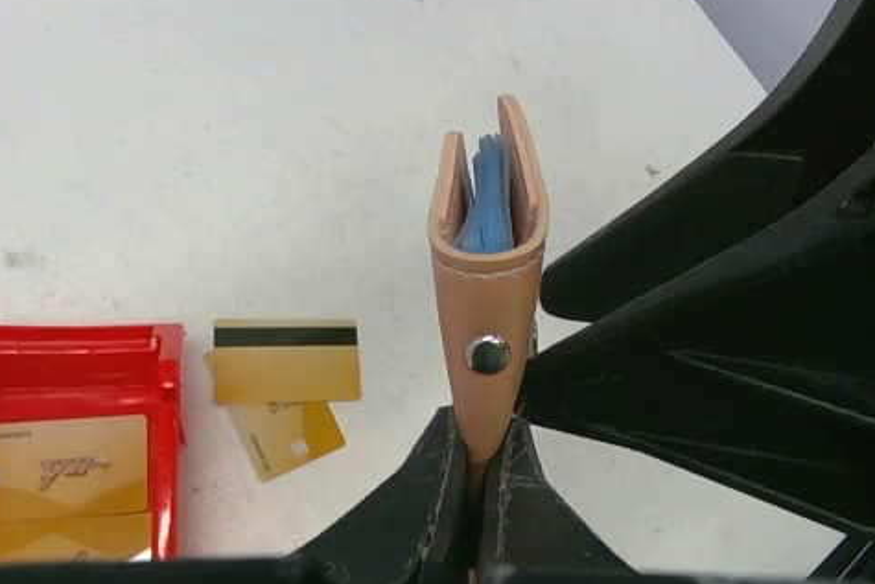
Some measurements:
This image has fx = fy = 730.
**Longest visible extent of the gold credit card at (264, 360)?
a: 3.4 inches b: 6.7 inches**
a: 3.4 inches

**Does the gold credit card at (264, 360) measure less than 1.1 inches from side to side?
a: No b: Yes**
a: No

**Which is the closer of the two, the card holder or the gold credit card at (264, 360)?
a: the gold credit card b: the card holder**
b: the card holder

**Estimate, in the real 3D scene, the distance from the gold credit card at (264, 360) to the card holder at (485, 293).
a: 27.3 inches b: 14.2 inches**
b: 14.2 inches

